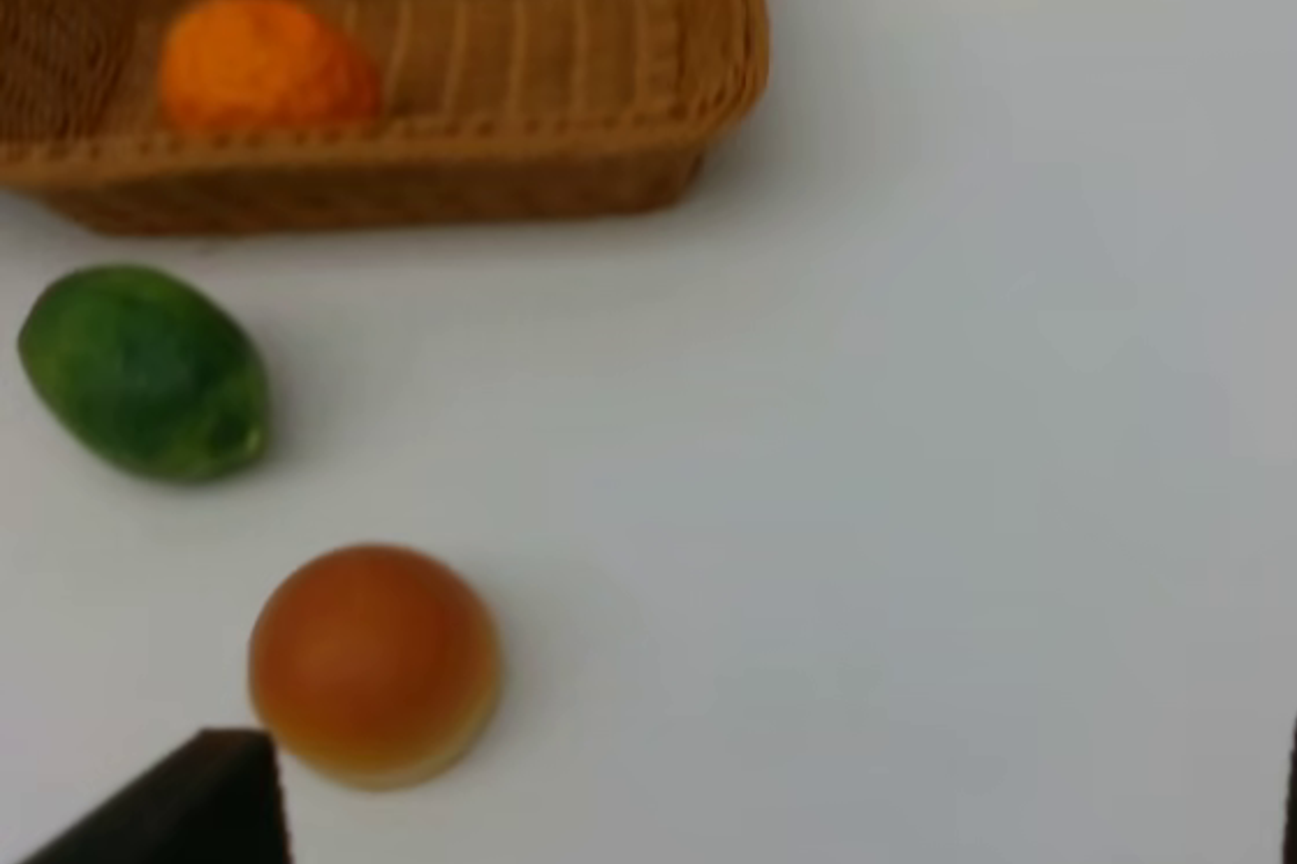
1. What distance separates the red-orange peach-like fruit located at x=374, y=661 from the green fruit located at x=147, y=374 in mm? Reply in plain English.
Measured in 3D, the distance from the red-orange peach-like fruit located at x=374, y=661 to the green fruit located at x=147, y=374 is 127mm.
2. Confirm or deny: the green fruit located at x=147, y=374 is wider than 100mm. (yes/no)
No.
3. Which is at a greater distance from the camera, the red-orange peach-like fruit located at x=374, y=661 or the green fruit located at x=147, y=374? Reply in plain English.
From the camera's viewpoint, the farther of the red-orange peach-like fruit located at x=374, y=661 and the green fruit located at x=147, y=374 is the green fruit.
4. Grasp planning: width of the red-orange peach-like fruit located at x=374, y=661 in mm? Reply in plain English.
The real-world width of the red-orange peach-like fruit located at x=374, y=661 is close to 67mm.
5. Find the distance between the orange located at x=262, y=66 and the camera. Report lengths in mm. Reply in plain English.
The distance between the lens and the orange located at x=262, y=66 is 472mm.
